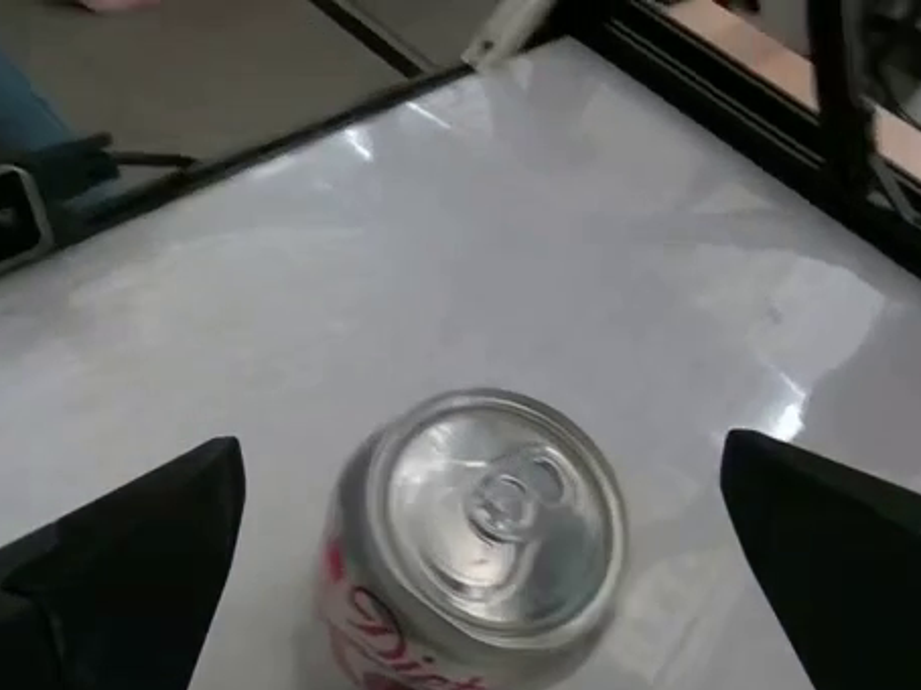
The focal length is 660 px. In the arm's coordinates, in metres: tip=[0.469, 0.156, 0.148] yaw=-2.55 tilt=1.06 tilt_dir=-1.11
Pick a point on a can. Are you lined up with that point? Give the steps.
Can: at (475, 526)
Where the gripper would land if it went straight down: (448, 524)
Gap right in the image ≈ 0.005 m
Gap up in the image ≈ 0.000 m
Image right, in the arm's axes = (cos(yaw), sin(yaw)) = (cos(-2.55), sin(-2.55)) = (-0.830, -0.558)
Image up, in the arm's axes = (-sin(yaw), cos(yaw)) = (0.558, -0.830)
Move = gap right * image right + gap up * image up = 0.005 * (-0.830, -0.558) + 0.000 * (0.558, -0.830) = (-0.004, -0.003) m
Target = tip + move = (0.469, 0.156) + (-0.004, -0.003) = (0.465, 0.153) m
Length of the move = sqrt((-0.004)^2 + (-0.003)^2) = 0.005 m
Lined up (within 0.02 m)? 0.005 < 0.02, so yes
